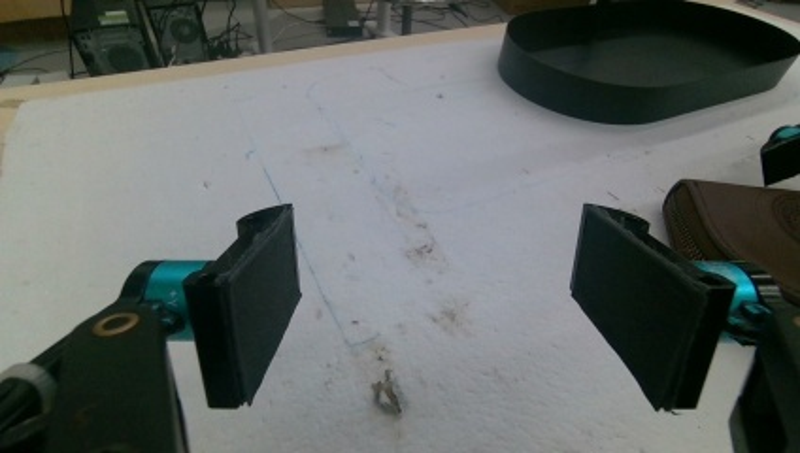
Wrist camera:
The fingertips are 65 millimeters off the tabletop.
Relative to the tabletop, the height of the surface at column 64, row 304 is 0 millimeters.
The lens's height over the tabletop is 150 millimeters.
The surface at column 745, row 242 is 28 millimeters above the tabletop.
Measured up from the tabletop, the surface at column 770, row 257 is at 29 millimeters.
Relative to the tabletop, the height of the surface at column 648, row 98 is 22 millimeters.
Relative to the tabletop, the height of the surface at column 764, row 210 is 30 millimeters.
